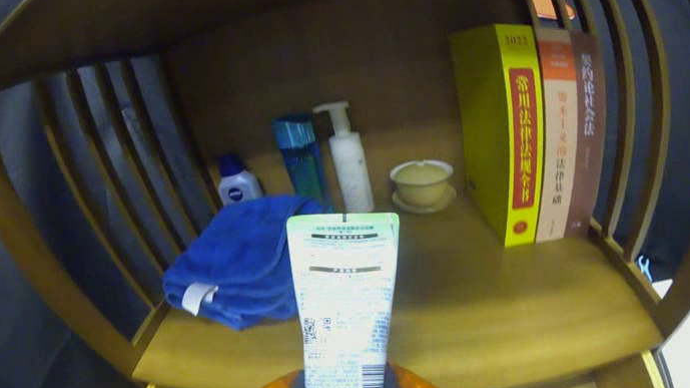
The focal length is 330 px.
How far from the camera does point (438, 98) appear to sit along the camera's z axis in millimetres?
426

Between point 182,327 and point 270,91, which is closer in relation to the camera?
point 182,327

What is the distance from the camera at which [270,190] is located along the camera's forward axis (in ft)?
1.656

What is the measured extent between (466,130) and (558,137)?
160 millimetres

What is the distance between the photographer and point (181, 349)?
272 millimetres

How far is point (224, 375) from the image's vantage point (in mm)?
238

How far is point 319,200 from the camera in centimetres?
44.5

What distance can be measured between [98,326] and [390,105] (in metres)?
0.460

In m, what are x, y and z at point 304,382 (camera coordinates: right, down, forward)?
(-0.016, 0.083, 0.107)

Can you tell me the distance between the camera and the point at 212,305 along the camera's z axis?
0.286 metres

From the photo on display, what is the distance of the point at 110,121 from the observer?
301 mm

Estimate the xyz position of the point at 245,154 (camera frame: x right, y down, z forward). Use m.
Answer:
(-0.148, -0.071, 0.479)

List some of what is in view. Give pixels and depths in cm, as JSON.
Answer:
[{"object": "blue cloth", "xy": [240, 260], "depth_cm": 31.1}, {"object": "tube", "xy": [343, 309], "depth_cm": 11.4}, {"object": "worktop", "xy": [496, 309], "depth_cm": 25.8}, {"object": "teacup", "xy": [422, 181], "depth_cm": 41.1}]

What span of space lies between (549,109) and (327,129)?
28.7 centimetres

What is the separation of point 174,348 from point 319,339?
0.264 m

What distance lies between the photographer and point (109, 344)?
0.233 meters

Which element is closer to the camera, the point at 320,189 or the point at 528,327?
the point at 528,327

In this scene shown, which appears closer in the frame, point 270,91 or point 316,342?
point 316,342
